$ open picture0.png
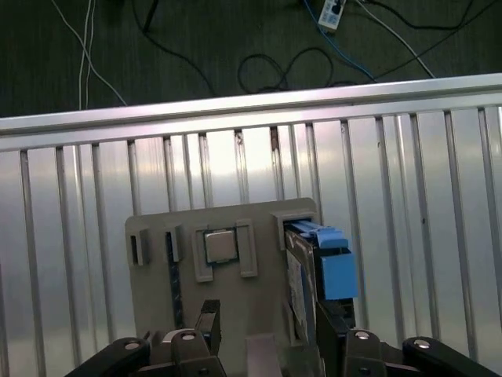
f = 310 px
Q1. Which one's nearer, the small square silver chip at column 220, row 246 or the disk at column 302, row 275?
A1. the disk

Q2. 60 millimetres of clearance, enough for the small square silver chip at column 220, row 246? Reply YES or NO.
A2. YES

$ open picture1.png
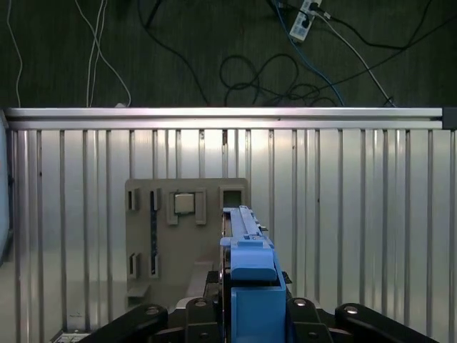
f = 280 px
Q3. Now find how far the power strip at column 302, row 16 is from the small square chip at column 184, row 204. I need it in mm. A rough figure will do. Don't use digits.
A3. one thousand two hundred twenty-four millimetres

